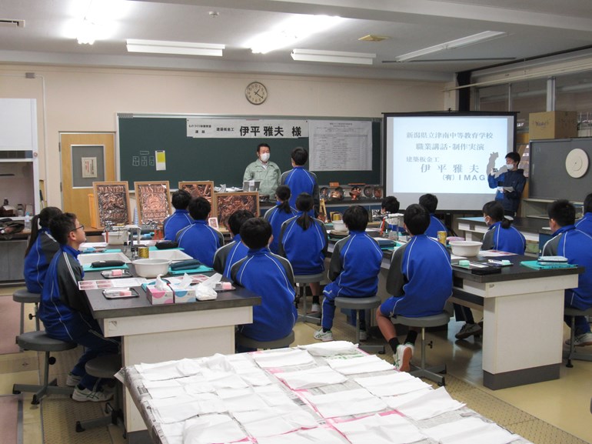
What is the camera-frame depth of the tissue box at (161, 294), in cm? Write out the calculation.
Edge pixels: (146, 294), (173, 294)
True size across the line of sight ≈ 13.3 cm
Size in the image = 173 - 146 = 27 px
Focal length ≈ 600 px
Distance from the camera = focal length · true size / size in the image = 600 · 13.3 / 27 = 295.6 cm
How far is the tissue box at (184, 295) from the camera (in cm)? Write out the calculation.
Edge pixels: (173, 295), (195, 295)
True size across the line of sight ≈ 11.0 cm
Size in the image = 195 - 173 = 22 px
Distance from the camera = focal length · true size / size in the image = 600 · 11.0 / 22 = 300.0 cm
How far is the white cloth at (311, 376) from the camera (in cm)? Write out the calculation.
Edge pixels: (275, 373), (347, 379)
True size across the line of sight ≈ 24.6 cm
Size in the image = √((347 - 275)² + (379 - 373)²) = 72 px
Distance from the camera = focal length · true size / size in the image = 600 · 24.6 / 72 = 205.0 cm
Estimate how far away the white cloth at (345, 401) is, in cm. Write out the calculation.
Edge pixels: (303, 396), (387, 406)
True size across the line of sight ≈ 26.0 cm
Size in the image = √((387 - 303)² + (406 - 396)²) = 85 px
Distance from the camera = focal length · true size / size in the image = 600 · 26.0 / 85 = 183.5 cm
